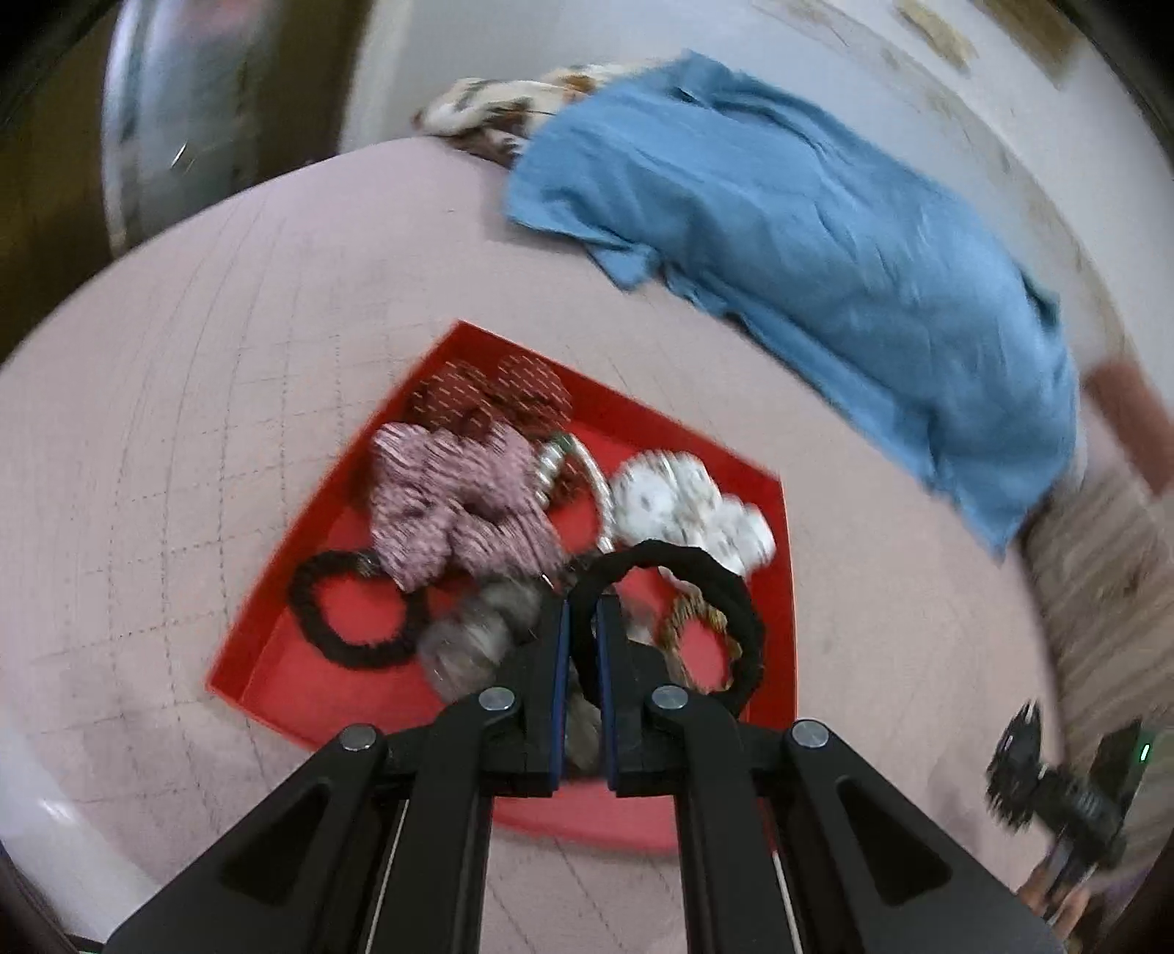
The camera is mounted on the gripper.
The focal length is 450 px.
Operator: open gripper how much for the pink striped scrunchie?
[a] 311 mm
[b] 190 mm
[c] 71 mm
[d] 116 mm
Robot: [c]
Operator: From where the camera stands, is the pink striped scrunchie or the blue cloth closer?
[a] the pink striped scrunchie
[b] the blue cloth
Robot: [a]
